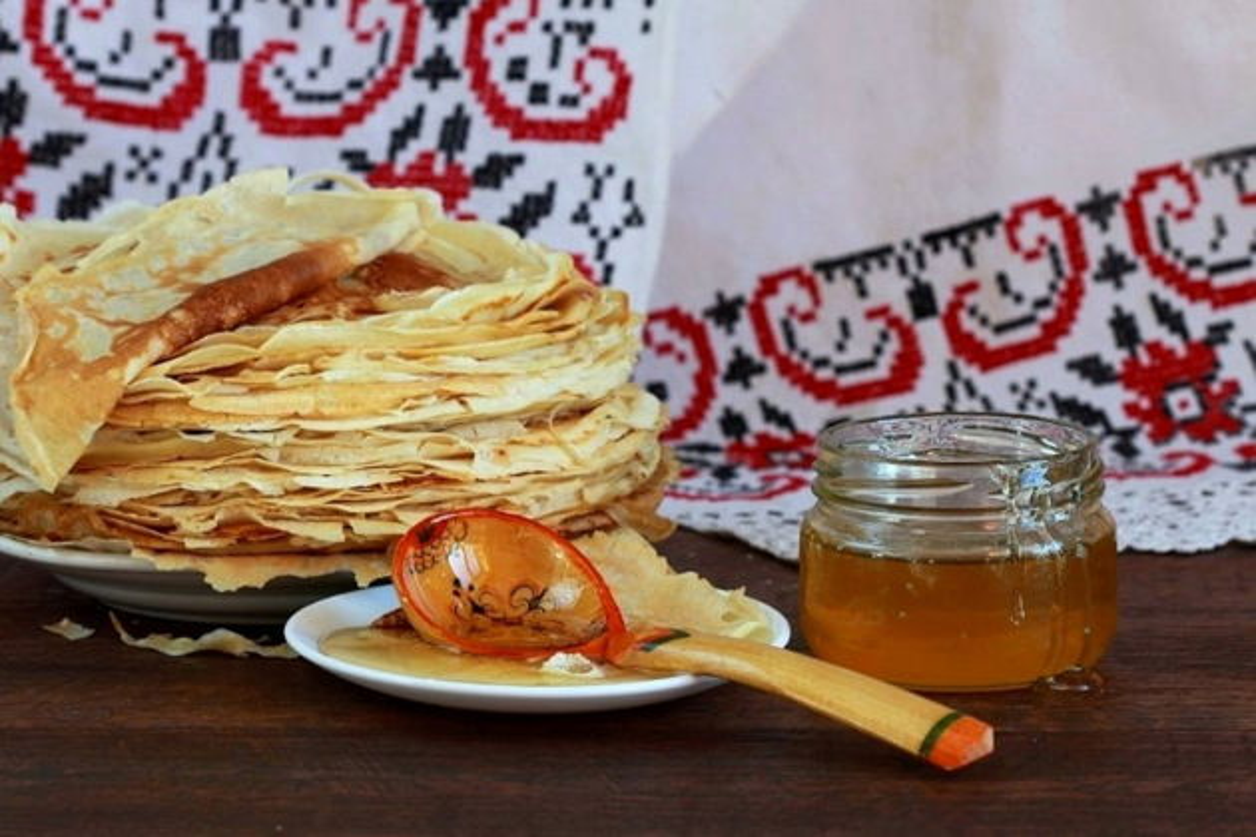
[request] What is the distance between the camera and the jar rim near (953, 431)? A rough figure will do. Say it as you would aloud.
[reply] Ninety-two centimetres.
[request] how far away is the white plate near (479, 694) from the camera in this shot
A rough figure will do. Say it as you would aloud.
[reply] Eighty-three centimetres.
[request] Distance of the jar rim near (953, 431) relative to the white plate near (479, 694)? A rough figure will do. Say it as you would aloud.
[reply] Eighteen centimetres.
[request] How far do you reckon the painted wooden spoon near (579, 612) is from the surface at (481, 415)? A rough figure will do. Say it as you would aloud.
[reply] Eight centimetres.
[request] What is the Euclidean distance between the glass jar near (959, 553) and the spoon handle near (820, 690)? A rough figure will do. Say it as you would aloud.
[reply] Seven centimetres.
